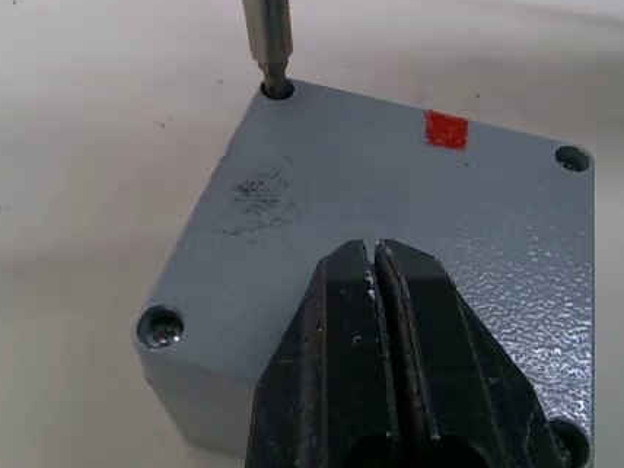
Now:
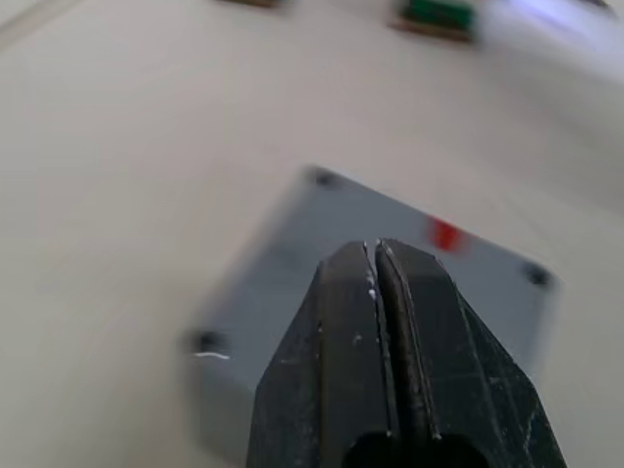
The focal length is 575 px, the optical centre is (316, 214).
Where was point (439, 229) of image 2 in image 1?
[443, 125]
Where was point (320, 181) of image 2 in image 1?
[281, 97]
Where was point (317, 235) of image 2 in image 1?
[288, 163]
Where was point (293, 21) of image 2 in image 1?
out of view
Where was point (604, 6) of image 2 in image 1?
out of view
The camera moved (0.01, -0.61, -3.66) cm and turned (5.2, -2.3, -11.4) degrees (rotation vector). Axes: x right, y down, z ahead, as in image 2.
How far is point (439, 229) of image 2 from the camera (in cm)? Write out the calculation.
Same point in image 1: (443, 125)
Lens distortion: small
Corrected for the turn = (443, 125) rotated by (-5.2, 2.3, 11.4) degrees = (476, 206)
Parallax in x = 476 - 439 = 37 px
Pixels from centre = 476 - 316 = 160 px
Depth = (focal length * move right - pixels from centre * move ahead) / parallax = (575 * 0.01 - 160 * (-3.66)) / 37 = (5.75 - (-585.6)) / 37 = 591.35 / 37 = 16.0 cm
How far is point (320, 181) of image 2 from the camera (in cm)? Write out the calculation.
Same point in image 1: (281, 97)
Lens distortion: small
Corrected for the turn = (281, 97) rotated by (-5.2, 2.3, 11.4) degrees = (323, 148)
Parallax in y = 148 - 181 = -33 px
Pixels from centre = 148 - 214 = -66 px
Depth = (focal length * move down - pixels from centre * move ahead) / parallax = (575 * (-0.61) - (-66) * (-3.66)) / (-33) = (-350.75 - 241.56) / (-33) = -592.31 / (-33) = 17.9 cm
